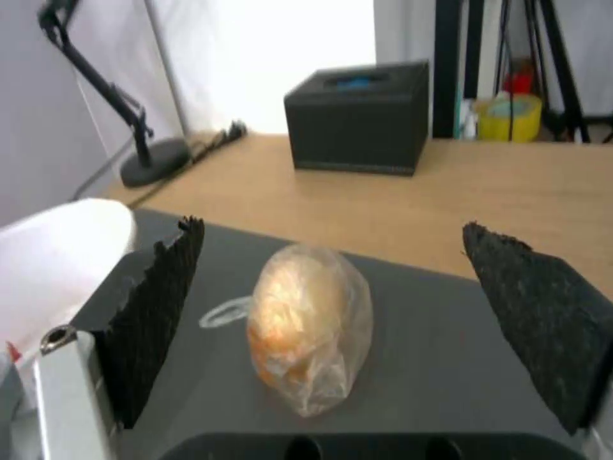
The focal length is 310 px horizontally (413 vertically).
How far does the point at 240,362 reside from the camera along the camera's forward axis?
28.2 cm

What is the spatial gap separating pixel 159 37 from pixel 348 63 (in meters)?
0.503

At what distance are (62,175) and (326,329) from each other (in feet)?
3.332

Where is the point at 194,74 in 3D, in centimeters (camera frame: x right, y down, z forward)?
(-27.5, -28.7, 76.1)

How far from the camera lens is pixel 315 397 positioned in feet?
0.751

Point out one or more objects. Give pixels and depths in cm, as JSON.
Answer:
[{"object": "black box", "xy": [357, 118], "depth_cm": 45.2}]

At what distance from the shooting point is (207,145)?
0.682 meters

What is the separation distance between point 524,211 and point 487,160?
11.0 centimetres

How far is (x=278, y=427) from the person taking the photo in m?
0.233

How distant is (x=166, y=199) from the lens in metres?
0.563

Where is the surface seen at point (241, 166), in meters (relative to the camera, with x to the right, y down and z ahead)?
(-0.128, -0.093, 0.607)

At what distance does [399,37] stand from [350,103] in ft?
0.790

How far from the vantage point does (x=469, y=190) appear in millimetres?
400

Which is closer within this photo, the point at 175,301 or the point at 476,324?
the point at 175,301

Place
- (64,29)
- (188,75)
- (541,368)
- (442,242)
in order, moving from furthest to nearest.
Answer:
(188,75) > (64,29) > (442,242) > (541,368)

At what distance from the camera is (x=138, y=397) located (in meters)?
0.078

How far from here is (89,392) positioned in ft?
0.193

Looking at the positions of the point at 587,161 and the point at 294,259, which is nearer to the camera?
the point at 294,259
